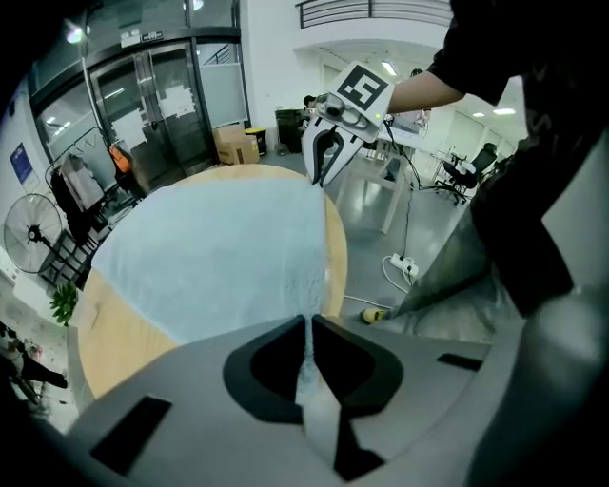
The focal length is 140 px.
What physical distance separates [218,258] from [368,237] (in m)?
1.21

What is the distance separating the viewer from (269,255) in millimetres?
144

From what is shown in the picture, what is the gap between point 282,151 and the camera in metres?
2.63

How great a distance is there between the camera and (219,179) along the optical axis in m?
0.35

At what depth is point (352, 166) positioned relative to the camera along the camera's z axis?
1.06 metres

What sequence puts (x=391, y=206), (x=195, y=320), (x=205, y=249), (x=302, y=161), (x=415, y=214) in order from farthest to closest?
(x=302, y=161)
(x=415, y=214)
(x=391, y=206)
(x=205, y=249)
(x=195, y=320)

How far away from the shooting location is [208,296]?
0.13 metres

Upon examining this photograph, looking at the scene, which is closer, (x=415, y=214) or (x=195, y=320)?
(x=195, y=320)

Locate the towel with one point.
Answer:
[295,219]

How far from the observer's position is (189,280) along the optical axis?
0.14 metres

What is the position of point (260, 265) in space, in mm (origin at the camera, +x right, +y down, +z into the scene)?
(-46, 21, 141)

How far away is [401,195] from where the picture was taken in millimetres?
1613

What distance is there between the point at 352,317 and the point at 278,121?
3312mm

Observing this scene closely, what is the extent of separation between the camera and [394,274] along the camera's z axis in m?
0.94

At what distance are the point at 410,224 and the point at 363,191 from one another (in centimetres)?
70.0

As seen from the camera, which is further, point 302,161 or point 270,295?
point 302,161

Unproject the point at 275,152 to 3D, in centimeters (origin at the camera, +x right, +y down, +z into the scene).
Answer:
(-64.2, -198.9, 271.9)

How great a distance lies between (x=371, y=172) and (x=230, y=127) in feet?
8.39
